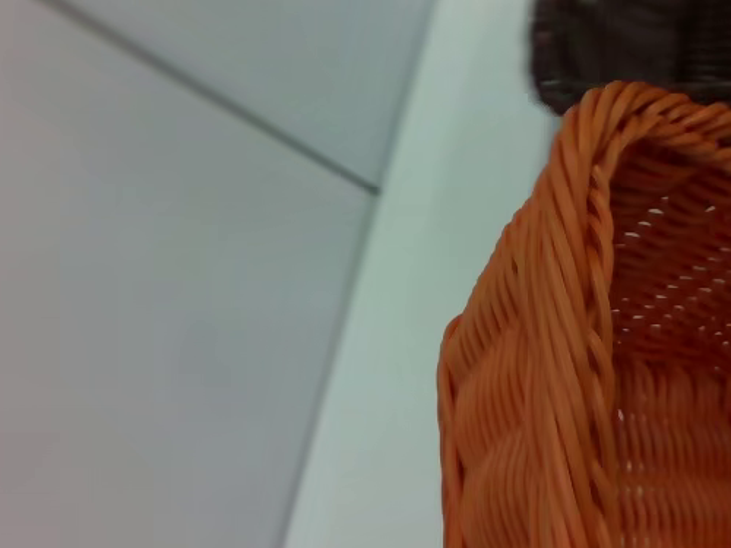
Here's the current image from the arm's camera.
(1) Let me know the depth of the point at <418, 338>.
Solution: 0.566 metres
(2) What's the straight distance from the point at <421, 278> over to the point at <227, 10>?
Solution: 0.216 metres
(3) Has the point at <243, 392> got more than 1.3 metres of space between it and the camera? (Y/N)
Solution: N
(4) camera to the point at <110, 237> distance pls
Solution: 0.558 metres
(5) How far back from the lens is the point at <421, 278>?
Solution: 0.581 metres
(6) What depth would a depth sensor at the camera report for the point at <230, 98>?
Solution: 0.593 metres
